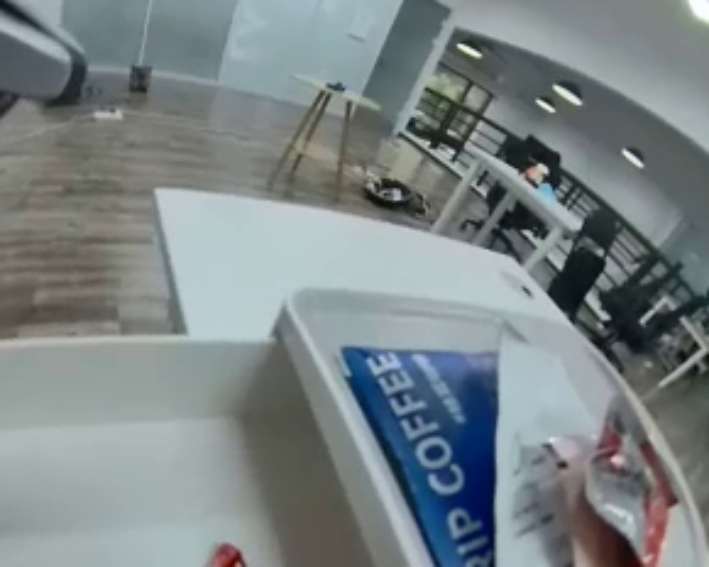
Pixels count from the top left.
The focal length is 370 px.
distant one of the spot at pixel (155, 294), the grey tray at pixel (311, 367) = spot at pixel (155, 294)
distant one of the spot at pixel (365, 282), the spot at pixel (558, 336) = spot at pixel (365, 282)
distant one of the spot at pixel (116, 311), the blue drip coffee packet at pixel (438, 448) = spot at pixel (116, 311)
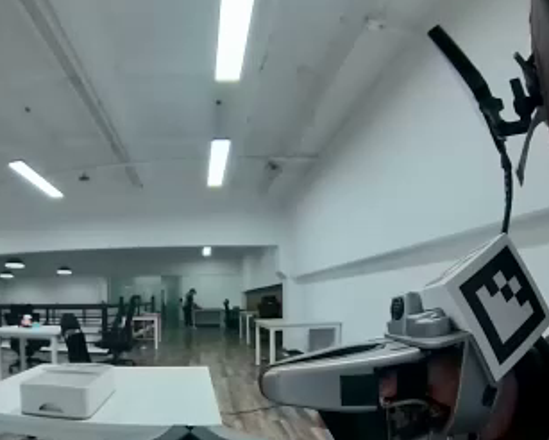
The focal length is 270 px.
distant one of the pale grey box at pixel (65, 396), the white table at pixel (145, 399) = white table
distant one of the spot at pixel (235, 310), the spot at pixel (312, 392) = spot at pixel (235, 310)
distant one of the spot at pixel (278, 185), the spot at pixel (215, 95) = spot at pixel (278, 185)
